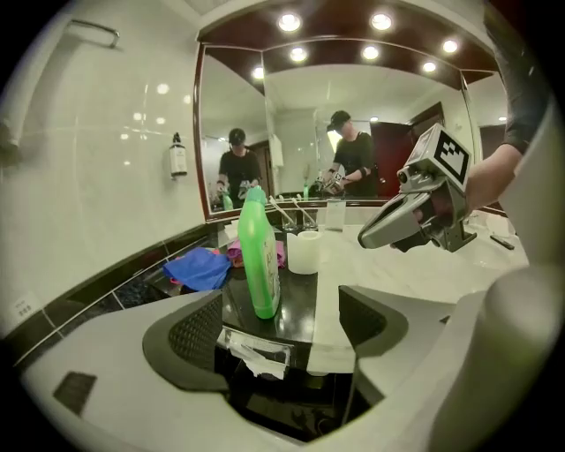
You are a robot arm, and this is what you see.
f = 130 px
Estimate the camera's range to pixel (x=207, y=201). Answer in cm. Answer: ~60 cm.
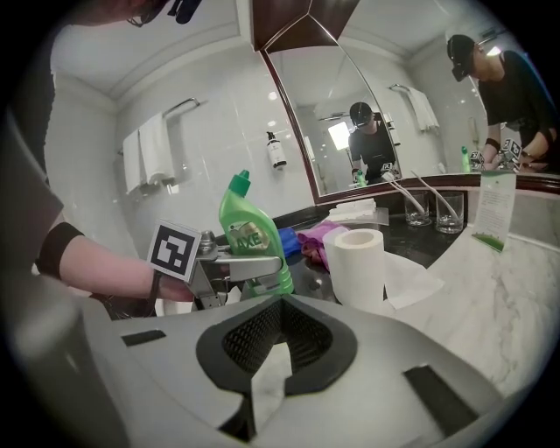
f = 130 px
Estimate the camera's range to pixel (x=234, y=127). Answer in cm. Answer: ~56 cm.
